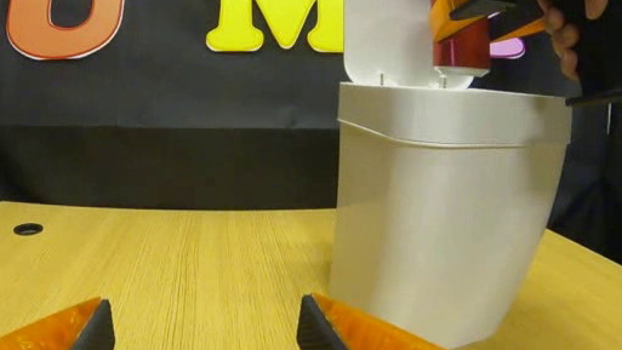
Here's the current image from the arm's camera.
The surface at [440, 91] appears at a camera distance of 10 inches.
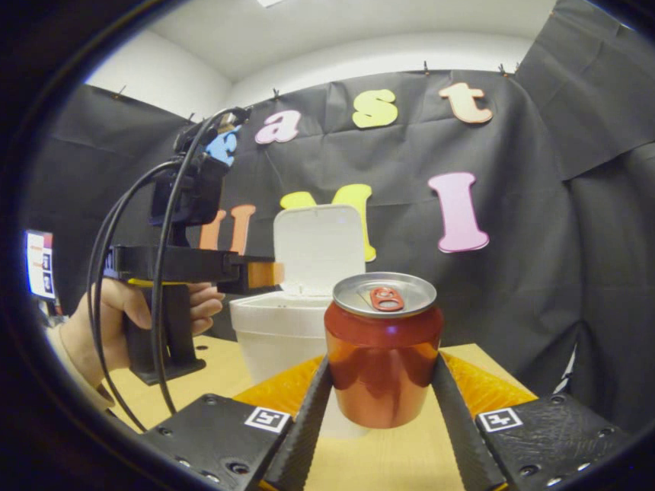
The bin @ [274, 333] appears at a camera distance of 12 inches.
